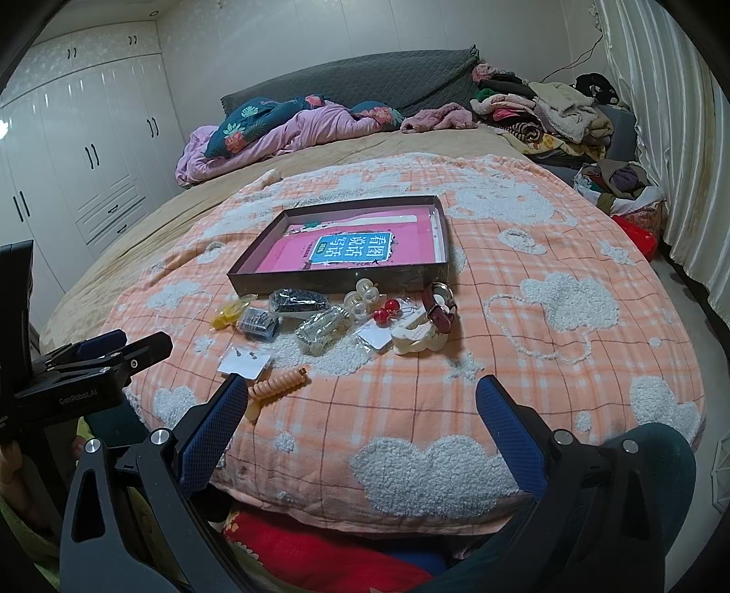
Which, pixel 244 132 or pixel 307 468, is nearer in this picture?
pixel 307 468

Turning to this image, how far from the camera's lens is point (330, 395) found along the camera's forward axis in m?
0.255

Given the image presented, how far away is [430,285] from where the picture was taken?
312 mm

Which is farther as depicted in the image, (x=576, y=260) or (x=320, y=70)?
(x=320, y=70)

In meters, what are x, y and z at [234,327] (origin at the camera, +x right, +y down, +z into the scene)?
(-0.170, 0.037, 0.344)

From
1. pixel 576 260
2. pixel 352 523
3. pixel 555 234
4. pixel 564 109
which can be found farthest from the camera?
pixel 564 109

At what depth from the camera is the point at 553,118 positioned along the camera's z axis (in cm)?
110.0

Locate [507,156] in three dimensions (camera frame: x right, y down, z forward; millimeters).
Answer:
(496, -493, 779)

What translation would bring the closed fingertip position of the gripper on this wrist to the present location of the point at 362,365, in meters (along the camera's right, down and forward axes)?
(-0.001, 0.029, 0.145)

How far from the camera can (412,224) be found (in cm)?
46.8

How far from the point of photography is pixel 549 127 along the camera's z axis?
1.156 meters

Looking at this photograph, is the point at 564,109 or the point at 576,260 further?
the point at 564,109

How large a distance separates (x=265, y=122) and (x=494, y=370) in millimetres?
1741

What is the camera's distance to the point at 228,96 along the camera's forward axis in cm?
182.3

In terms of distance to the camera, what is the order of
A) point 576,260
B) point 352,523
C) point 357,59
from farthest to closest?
point 357,59 > point 576,260 > point 352,523

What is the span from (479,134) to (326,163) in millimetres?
783

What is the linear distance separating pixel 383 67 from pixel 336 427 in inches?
90.17

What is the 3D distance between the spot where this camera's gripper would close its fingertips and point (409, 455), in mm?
127

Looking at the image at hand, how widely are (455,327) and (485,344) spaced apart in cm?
3.9

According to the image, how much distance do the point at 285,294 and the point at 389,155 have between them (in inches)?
32.11

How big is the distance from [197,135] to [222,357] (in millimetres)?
1928

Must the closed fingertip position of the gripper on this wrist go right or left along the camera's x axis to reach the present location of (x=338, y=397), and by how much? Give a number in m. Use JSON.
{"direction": "left", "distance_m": 0.024}

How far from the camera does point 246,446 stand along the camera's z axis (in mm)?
241

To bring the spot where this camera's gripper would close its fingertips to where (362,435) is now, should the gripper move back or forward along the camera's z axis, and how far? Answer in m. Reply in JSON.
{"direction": "forward", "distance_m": 0.094}

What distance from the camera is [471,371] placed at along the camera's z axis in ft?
0.785

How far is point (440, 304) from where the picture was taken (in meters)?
0.253

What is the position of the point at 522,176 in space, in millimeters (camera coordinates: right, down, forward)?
(419, -324, 597)
